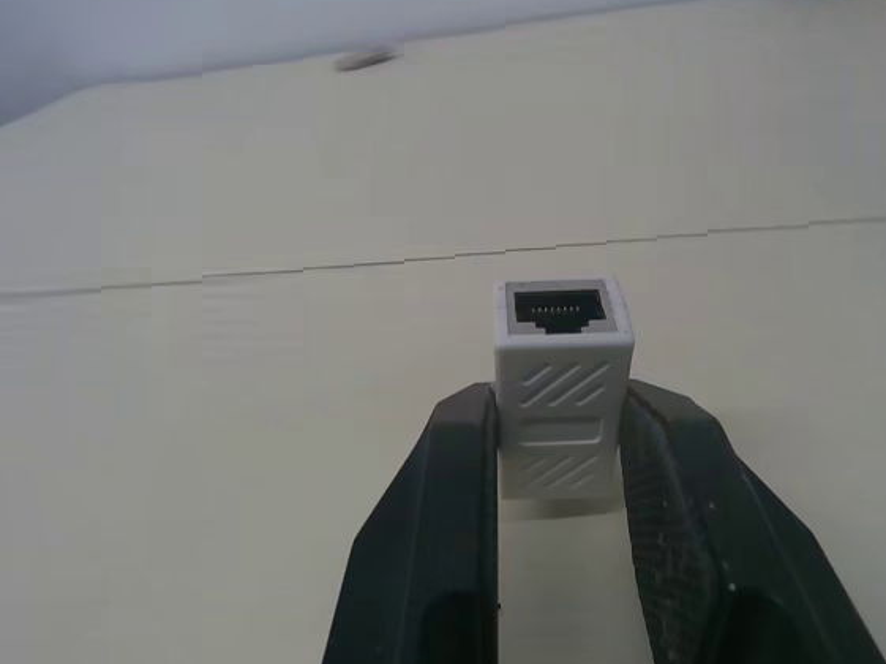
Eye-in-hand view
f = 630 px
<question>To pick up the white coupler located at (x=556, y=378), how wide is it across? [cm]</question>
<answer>2.0 cm</answer>
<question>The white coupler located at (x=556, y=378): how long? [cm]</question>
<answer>3.7 cm</answer>
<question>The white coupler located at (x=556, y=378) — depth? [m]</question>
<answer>0.092 m</answer>
